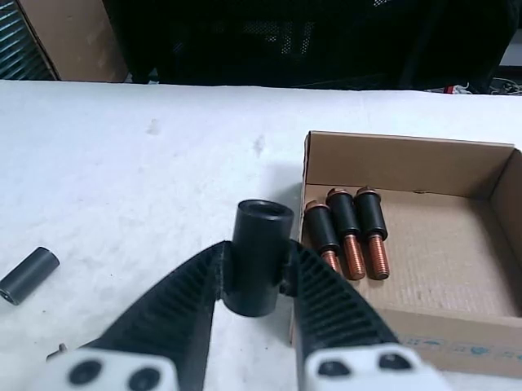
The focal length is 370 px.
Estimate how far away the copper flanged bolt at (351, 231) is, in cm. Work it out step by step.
Physical span ≈ 1.4 cm
Endpoints: (340, 235), (360, 229)
Span in pixels = √((360 - 340)² + (235 - 229)²) = 21 px
Distance from the camera = focal length × physical span / span in pixels = 370 × 1.4 / 21 = 24.7 cm
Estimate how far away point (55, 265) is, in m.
0.238
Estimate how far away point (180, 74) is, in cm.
60.3
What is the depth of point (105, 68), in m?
1.143
